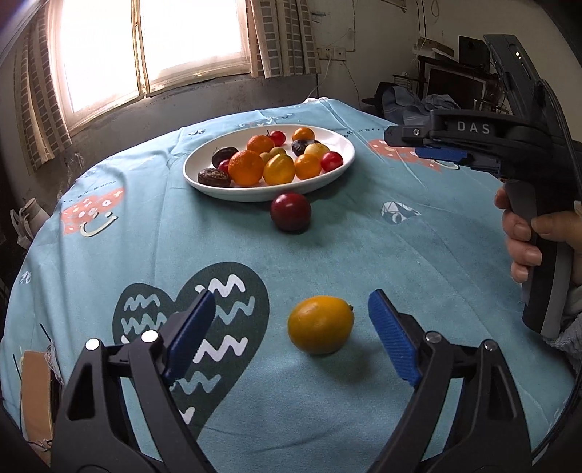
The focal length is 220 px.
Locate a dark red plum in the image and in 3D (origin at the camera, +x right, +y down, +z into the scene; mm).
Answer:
(290,212), at (0, -17, 209)

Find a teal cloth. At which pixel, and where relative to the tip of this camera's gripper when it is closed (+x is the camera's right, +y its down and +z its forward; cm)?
(418, 255), offset (12.1, -1.2, 5.5)

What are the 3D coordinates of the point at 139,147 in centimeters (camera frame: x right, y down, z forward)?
(-45.9, -25.3, 52.9)

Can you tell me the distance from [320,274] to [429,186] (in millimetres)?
209

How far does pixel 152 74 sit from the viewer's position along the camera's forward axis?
28.68 inches

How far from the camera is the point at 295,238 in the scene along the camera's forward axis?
0.711ft

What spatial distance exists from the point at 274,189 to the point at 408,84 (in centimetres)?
148.9

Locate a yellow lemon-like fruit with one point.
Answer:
(321, 325)

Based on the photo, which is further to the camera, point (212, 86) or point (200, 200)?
point (212, 86)

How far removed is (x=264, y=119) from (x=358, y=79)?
3.498ft

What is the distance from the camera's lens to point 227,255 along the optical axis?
0.204 meters

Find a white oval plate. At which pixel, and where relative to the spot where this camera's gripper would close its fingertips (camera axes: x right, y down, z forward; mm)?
(254, 193), offset (-37, -73, 96)

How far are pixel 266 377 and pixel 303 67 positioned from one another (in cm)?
115.6

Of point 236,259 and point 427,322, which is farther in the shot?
point 236,259

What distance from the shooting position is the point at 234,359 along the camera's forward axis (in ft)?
0.433

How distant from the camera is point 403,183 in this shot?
273 millimetres

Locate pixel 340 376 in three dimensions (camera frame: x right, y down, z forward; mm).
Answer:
(32, 93, 119)

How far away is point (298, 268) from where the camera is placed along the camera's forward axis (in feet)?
0.626

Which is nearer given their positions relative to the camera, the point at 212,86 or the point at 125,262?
the point at 125,262

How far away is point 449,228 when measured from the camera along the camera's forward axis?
0.205 m

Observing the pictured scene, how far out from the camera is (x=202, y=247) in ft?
0.699
